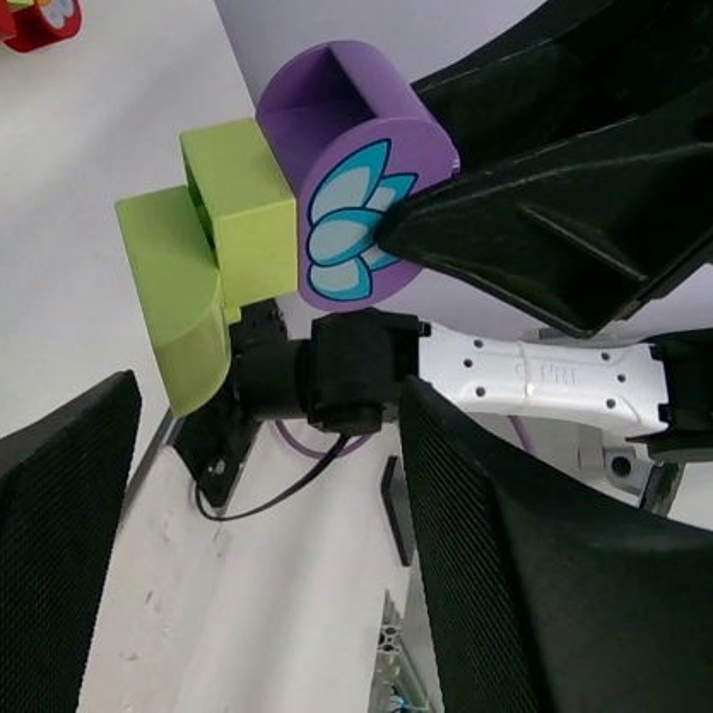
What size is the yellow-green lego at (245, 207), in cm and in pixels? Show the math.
True size ≈ 4.2 cm
Edge pixels: (221, 125), (273, 296)
Size in the image = √((273 - 221)² + (296 - 125)²) = 179 px
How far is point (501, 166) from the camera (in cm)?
15.5
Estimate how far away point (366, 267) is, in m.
0.169
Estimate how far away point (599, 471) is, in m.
0.876
